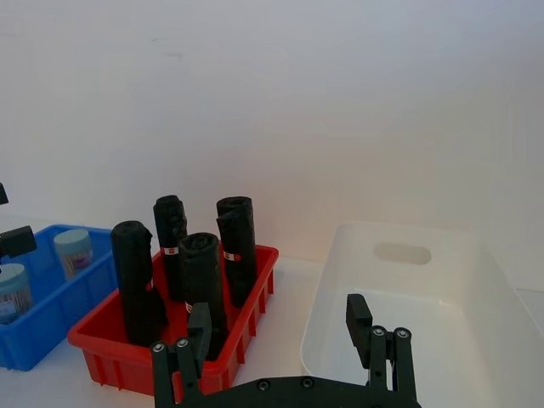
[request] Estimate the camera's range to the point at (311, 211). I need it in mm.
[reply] 582 mm
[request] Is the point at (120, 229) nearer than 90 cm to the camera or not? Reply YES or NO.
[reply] YES
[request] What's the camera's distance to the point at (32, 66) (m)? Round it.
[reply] 0.63 m
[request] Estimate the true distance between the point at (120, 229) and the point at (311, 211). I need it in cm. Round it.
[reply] 32 cm
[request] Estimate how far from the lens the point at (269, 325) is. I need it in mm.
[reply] 464 mm
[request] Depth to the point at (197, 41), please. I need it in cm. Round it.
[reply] 53 cm
